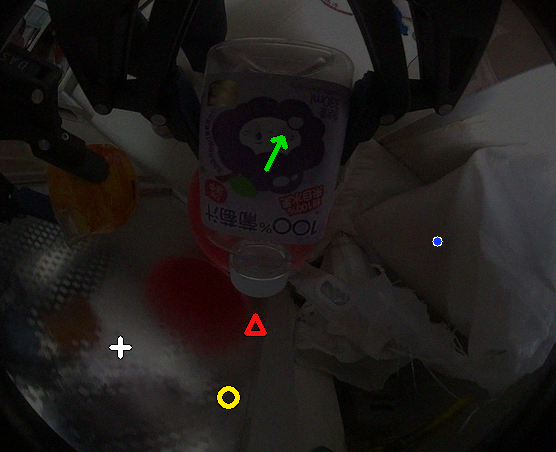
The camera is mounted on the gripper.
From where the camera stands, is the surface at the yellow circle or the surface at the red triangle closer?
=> The surface at the yellow circle
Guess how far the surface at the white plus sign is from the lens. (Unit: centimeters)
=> 11.0 cm
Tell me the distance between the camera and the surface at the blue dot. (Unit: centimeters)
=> 18.1 cm
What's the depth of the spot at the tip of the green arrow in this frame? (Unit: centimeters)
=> 7.4 cm
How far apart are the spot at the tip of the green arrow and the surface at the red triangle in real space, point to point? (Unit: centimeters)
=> 23.8 cm
